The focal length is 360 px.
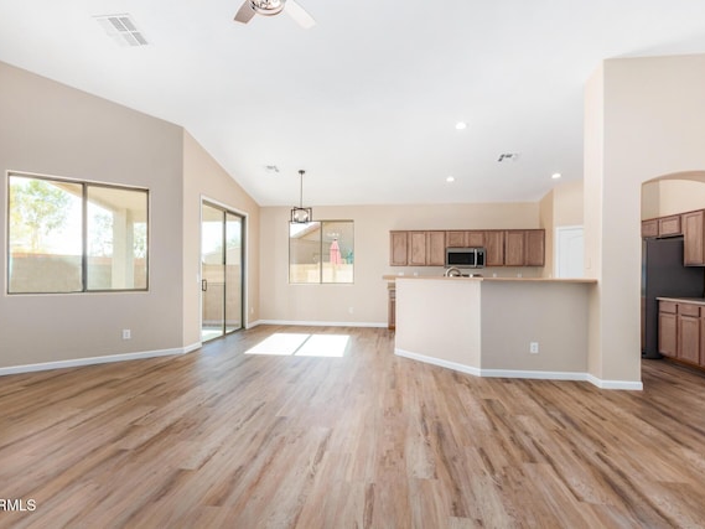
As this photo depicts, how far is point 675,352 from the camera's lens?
465 cm

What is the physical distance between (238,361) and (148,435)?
7.16 ft

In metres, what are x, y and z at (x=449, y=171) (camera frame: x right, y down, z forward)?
(1.70, -1.64, 6.37)

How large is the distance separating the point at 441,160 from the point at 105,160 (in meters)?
4.90

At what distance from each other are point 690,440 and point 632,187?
2364 millimetres

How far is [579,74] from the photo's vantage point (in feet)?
12.9

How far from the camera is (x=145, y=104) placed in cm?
455

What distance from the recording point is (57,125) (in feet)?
13.9

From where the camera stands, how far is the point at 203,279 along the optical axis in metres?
5.97

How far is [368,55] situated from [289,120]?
1640mm

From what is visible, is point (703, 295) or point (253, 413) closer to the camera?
point (253, 413)

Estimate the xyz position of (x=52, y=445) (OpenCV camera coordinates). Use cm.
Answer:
(-204, 123, 239)

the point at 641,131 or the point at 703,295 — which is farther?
the point at 703,295

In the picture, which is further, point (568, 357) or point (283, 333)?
point (283, 333)

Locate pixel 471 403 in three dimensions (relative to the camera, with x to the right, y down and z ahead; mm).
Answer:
(1078, 1263, 3284)

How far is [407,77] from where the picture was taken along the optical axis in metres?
3.93

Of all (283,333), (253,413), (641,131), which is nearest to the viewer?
(253,413)

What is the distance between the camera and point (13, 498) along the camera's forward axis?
1.83 m

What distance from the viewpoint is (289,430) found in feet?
8.78

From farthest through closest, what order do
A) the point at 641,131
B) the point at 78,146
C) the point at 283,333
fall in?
the point at 283,333
the point at 78,146
the point at 641,131

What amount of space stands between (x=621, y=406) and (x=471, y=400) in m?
1.29

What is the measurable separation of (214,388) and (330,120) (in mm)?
3623

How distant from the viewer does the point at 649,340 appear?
5.00 meters
